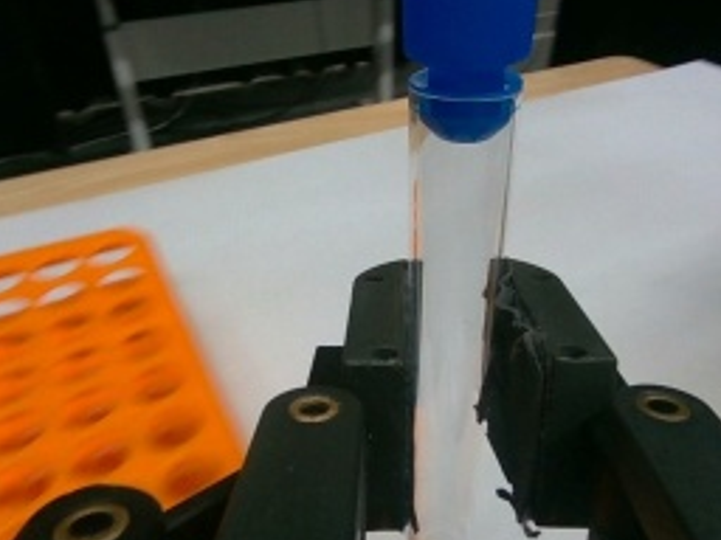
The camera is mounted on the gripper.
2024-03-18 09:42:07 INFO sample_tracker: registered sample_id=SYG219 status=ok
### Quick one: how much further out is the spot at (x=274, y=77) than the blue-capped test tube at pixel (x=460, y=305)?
223.3 cm

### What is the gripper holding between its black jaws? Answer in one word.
Tube

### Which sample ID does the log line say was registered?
Sample ID SYG219

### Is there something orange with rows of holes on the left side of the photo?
Yes, there is an orange object with rows of holes on the left.

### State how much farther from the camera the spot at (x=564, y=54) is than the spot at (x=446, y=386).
146.8 cm

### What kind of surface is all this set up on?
It is a table with a light wooden edge, covered with a white sheet.

